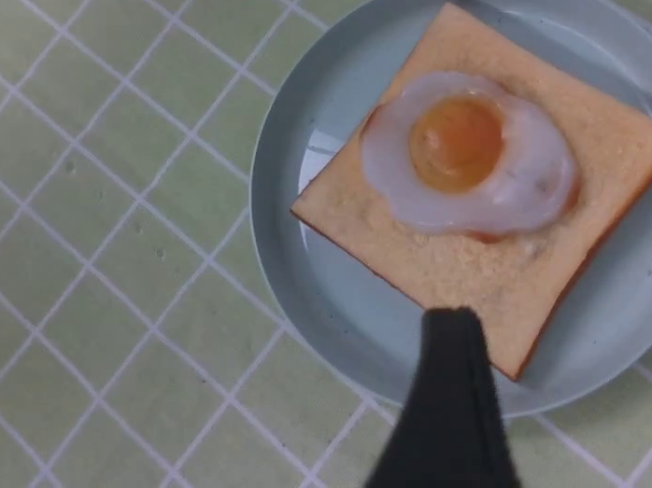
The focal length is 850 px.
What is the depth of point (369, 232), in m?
0.35
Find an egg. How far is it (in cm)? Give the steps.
Pixel: (467, 155)
Edge pixels: (359, 143), (576, 168)
Span in pixels = sqrt((576 - 359)^2 + (168 - 143)^2) = 218 px
Actual span ≈ 8.8 cm
Distance from the camera = focal length * actual span / span in pixels = 850 * 8.8 / 218 = 34.3 cm
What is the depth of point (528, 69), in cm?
35.2
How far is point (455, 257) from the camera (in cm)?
34.1
